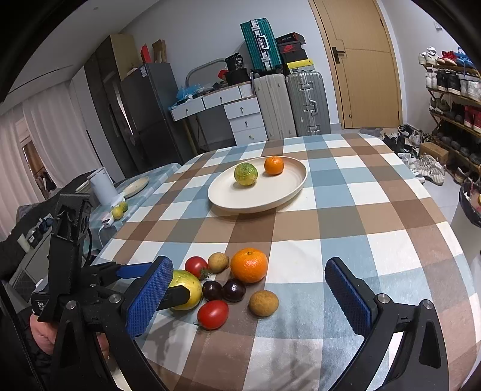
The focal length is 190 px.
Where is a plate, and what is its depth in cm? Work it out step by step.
Location: (271, 190)
Edge pixels: (209, 199), (306, 170)
Apparent size = √((306 − 209)² + (199 − 170)²) = 101 px
Real size ≈ 19.6 cm
Depth = focal length × real size / apparent size = 190 × 19.6 / 101 = 36.9 cm
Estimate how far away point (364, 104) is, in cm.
174.8
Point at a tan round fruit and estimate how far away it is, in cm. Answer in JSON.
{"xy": [264, 302], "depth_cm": 15.8}
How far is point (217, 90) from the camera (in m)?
1.59
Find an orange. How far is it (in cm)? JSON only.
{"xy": [249, 262], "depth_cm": 18.9}
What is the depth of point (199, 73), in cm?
181.9
